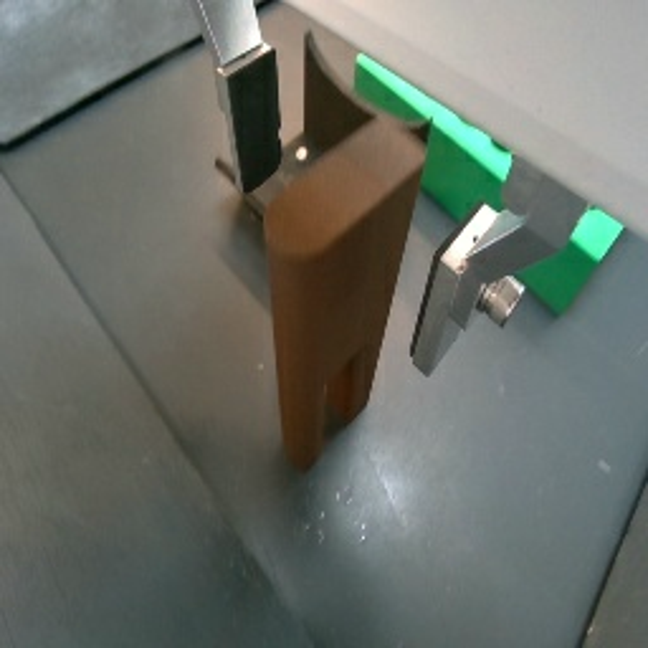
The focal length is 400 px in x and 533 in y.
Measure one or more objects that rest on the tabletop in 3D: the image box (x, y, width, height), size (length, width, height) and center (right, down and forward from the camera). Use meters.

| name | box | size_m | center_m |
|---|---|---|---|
| brown plastic block | [266, 119, 157, 349] | [0.062, 0.027, 0.151] | [0.004, 0.008, 0.193] |

